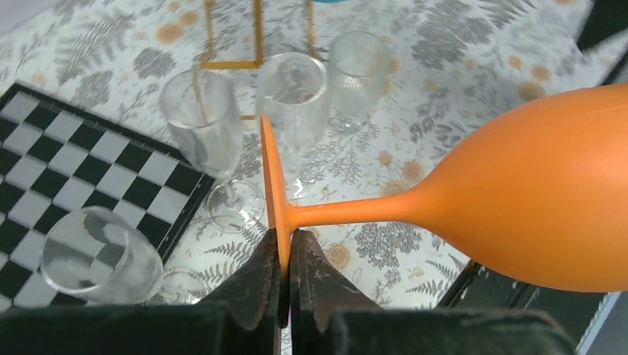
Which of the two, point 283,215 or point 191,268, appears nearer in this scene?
point 283,215

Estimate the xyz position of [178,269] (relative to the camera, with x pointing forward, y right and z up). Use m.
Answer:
(0.430, -0.152, -0.104)

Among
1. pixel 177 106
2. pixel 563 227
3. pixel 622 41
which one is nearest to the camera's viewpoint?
pixel 563 227

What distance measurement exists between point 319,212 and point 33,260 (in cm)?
41.4

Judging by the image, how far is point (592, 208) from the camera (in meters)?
0.120

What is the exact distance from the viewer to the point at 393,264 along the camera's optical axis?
445 mm

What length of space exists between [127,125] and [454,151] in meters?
0.474

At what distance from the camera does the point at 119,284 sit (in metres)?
0.234

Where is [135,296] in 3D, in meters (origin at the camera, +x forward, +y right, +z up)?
(0.265, -0.125, -0.083)

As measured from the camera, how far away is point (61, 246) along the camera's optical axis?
0.235 m

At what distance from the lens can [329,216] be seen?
140 millimetres

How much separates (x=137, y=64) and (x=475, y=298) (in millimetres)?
538

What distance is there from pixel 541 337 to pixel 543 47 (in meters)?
0.685

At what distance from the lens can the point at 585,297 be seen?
43.4 cm

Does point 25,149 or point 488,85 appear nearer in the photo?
point 25,149

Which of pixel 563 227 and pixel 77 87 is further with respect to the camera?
pixel 77 87

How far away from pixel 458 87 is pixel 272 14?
300 millimetres

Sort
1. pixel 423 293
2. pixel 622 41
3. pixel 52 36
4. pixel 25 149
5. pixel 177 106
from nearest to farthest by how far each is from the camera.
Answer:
pixel 177 106
pixel 423 293
pixel 25 149
pixel 52 36
pixel 622 41

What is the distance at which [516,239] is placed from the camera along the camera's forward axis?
13.0 centimetres

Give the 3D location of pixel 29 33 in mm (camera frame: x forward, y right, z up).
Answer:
(577, -431, 219)

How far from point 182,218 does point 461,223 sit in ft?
1.186

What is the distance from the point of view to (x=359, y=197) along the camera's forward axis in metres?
0.479

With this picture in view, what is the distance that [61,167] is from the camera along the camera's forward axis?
45.7 cm
